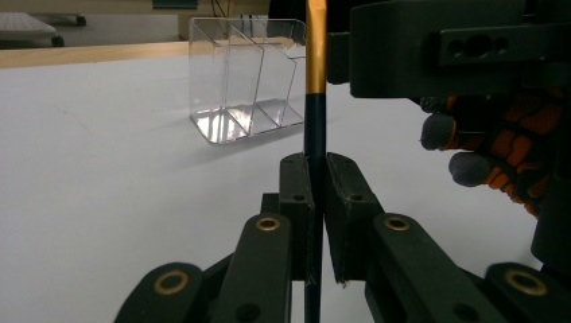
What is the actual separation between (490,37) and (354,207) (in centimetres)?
5.2

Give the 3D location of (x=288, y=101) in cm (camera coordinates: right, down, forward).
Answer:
(0.3, -6.4, 31.1)

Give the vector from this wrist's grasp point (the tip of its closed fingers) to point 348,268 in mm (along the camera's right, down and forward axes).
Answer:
(7, 21, -36)

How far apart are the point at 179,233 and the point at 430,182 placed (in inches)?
10.26

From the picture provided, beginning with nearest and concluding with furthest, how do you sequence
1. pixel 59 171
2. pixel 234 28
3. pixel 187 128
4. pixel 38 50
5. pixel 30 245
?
pixel 30 245 < pixel 59 171 < pixel 234 28 < pixel 187 128 < pixel 38 50

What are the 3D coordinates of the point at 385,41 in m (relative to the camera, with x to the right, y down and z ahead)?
(0.024, -0.029, 0.071)

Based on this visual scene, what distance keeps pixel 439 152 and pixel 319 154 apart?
1.099 feet

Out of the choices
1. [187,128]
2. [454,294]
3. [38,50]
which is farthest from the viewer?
[38,50]

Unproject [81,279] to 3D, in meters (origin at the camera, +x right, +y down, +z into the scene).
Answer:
(-0.122, 0.070, 0.173)

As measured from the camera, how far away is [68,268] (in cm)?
17.6

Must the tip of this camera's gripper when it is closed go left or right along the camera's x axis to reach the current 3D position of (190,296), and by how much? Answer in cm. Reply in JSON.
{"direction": "left", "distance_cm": 2.6}

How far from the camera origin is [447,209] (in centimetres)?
29.2

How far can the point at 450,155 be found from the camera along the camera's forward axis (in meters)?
0.371

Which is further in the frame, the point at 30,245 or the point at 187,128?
the point at 187,128

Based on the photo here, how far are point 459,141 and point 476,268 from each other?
14.7cm

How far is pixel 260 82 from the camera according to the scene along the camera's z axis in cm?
27.0

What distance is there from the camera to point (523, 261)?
10.25 inches

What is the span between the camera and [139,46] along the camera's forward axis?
45.8 centimetres

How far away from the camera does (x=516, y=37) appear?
69 millimetres

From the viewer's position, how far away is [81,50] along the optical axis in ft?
1.335

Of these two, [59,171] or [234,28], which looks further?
[234,28]

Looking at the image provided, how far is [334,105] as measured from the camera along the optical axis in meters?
0.405

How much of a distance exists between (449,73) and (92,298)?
206 millimetres

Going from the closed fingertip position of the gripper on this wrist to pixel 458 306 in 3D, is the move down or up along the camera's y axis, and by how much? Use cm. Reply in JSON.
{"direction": "down", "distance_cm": 1.6}

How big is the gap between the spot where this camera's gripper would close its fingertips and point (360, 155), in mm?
229

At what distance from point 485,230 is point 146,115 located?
0.357 m
